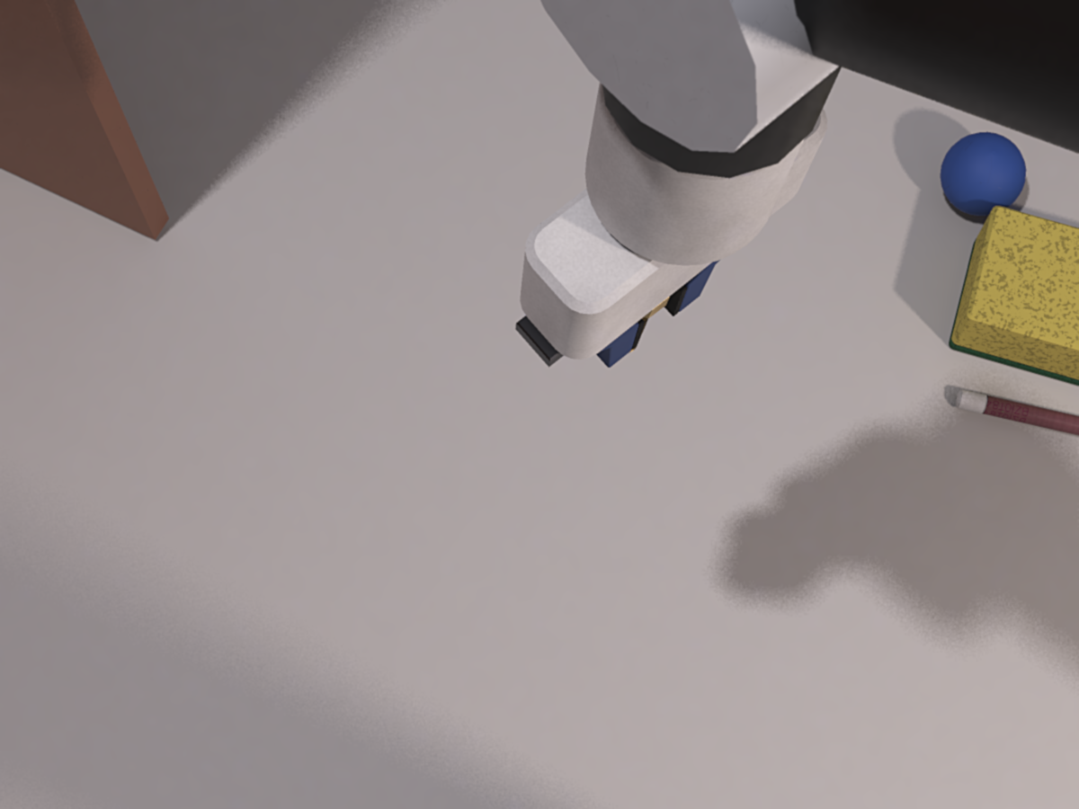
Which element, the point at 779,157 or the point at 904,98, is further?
the point at 904,98

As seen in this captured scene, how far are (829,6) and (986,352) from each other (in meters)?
0.59

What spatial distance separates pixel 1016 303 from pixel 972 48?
580 mm

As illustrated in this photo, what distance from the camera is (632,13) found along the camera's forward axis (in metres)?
0.30

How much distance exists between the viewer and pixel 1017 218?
0.82 m

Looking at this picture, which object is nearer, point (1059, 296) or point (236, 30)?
point (1059, 296)

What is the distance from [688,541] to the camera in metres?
0.80

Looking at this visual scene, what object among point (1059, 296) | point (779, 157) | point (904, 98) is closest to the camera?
point (779, 157)

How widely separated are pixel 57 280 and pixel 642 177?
54.2 cm

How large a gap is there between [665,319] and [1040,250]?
188 millimetres

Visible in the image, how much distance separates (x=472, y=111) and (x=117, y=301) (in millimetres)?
212

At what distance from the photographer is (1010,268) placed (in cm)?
80.9

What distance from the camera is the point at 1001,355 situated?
0.83 meters

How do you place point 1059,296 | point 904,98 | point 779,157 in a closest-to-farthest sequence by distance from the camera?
point 779,157, point 1059,296, point 904,98

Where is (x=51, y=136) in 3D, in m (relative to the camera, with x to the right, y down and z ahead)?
(-0.233, -0.128, 0.790)

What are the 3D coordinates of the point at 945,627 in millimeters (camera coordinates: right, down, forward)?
(193, 106, 786)

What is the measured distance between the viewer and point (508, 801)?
755 mm

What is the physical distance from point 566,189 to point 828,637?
0.27 m

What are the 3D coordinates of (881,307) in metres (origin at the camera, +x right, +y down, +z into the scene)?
(0.175, -0.050, 0.846)

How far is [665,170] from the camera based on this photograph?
1.211ft

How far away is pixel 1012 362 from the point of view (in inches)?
32.66

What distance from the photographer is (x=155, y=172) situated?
0.87 m
